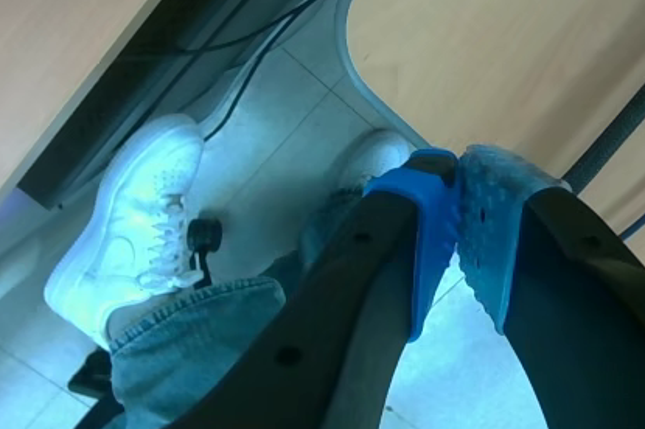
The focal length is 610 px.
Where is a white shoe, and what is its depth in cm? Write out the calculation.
Pixel: (129, 255)
Edges: (93, 337), (200, 136)
Span in the image = sqrt((200 - 93)^2 + (337 - 136)^2) = 228 px
True span ≈ 24.8 cm
Depth = focal length * true span / span in the image = 610 * 24.8 / 228 = 66.4 cm
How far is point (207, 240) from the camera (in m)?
1.194
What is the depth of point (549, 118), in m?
0.389
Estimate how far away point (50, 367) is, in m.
1.359
